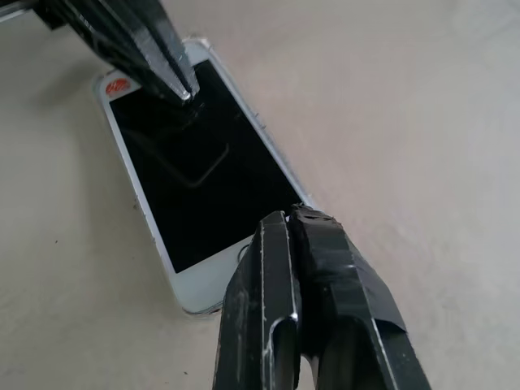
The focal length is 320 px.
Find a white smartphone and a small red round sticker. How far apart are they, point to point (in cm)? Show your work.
White smartphone: pixel (208, 174), depth ~ 13.3 cm
Small red round sticker: pixel (119, 84), depth ~ 15.7 cm
Difference in the image plane ~ 6.6 cm
Depth difference = 15.7 - 13.3 = 2.4 cm
Distance = sqrt(difference in the image plane**2 + depth difference**2) = sqrt(6.6**2 + 2.4**2) = 7.0 cm
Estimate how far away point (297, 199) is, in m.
0.128
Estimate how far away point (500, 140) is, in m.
0.141
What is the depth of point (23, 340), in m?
0.119
